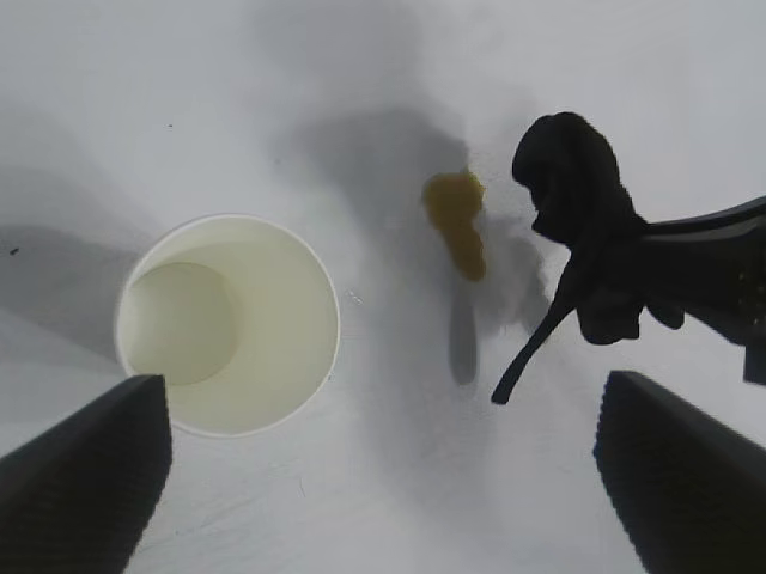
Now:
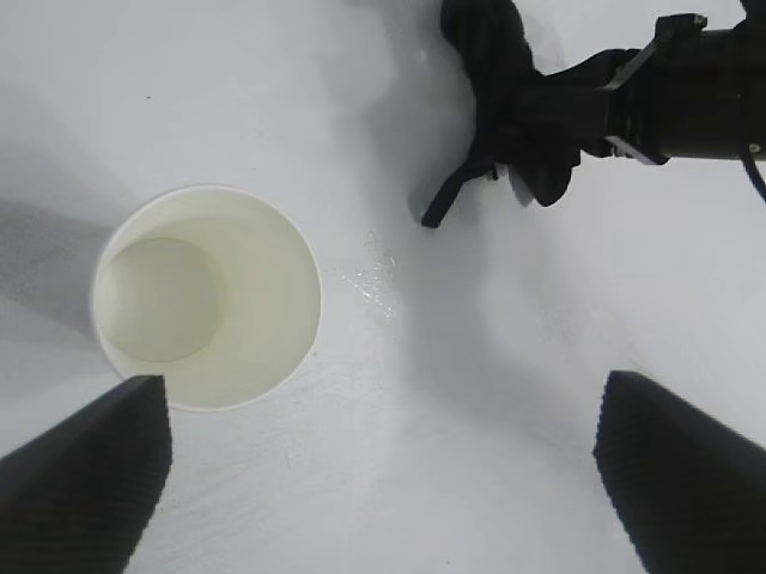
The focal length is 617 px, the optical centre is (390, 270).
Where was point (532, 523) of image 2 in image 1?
[545, 555]
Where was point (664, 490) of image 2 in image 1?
on the gripper
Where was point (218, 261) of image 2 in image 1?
[236, 286]
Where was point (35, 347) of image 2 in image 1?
[57, 369]
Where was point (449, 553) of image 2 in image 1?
out of view
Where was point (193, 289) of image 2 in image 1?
[211, 314]
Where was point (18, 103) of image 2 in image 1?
[49, 132]
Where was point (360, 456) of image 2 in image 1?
[373, 483]
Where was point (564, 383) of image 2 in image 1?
[579, 412]
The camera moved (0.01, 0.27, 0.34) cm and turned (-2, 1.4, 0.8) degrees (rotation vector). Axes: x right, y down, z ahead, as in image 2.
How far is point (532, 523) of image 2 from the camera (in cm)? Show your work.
Same point in image 1: (545, 555)
Lens distortion: small
Without the rotation = (545, 555) rotated by (2, -1.4, -0.8) degrees = (531, 526)
Parallax in y = 526 - 523 = 3 px, too small to triangulate
Estimated depth ≈ 36.5 cm
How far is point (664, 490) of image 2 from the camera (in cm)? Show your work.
Same point in image 1: it moves with the camera, so can't triangulate
Estimated depth ≈ 10.0 cm
